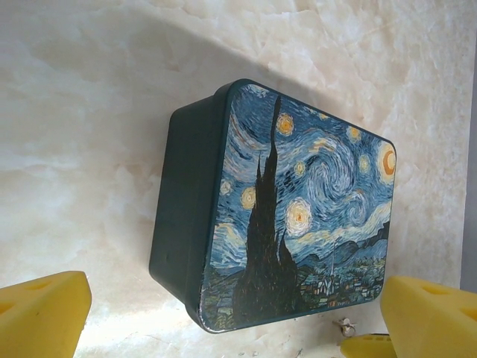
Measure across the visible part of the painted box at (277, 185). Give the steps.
Physical size ≈ 12.7 cm
Endpoints: (259, 324), (289, 97)
Apparent size = √((289 − 259)² + (324 − 97)²) = 229 px
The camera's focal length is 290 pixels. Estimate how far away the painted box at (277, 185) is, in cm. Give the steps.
Depth = focal length × physical size / apparent size = 290 × 12.7 / 229 = 16.1 cm
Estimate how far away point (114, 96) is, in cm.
18.2
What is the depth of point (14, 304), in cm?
7.0
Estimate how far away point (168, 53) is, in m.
0.202
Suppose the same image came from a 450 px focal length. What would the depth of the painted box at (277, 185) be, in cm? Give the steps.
Depth = focal length × physical size / apparent size = 450 × 12.7 / 229 = 25.0 cm
